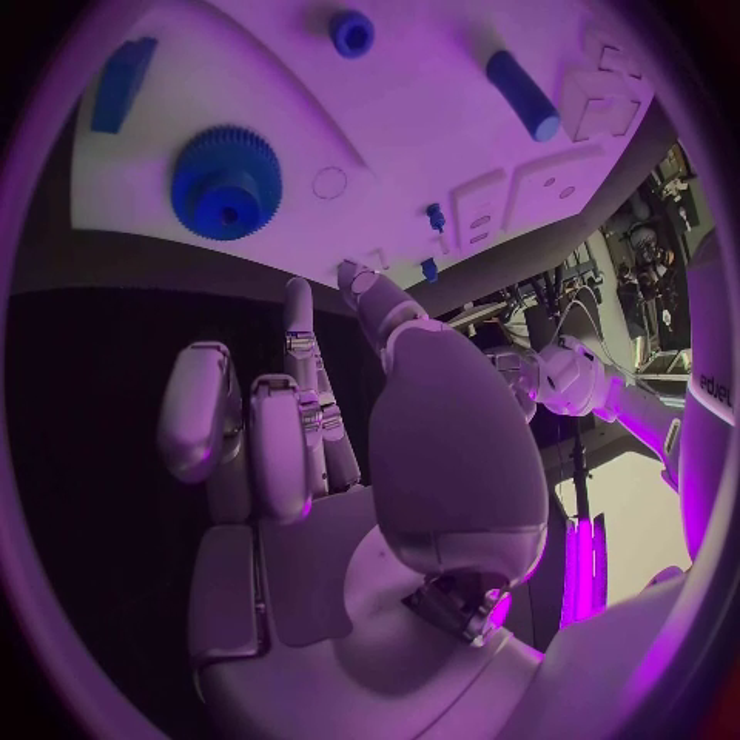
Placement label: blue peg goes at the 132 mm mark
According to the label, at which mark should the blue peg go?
132 mm
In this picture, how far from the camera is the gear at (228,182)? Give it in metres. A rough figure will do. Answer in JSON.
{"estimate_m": 0.07}
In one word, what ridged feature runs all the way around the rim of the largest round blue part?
Teeth
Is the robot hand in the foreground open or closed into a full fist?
Partly open
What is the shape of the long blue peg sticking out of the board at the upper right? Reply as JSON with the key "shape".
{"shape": "cylinder"}
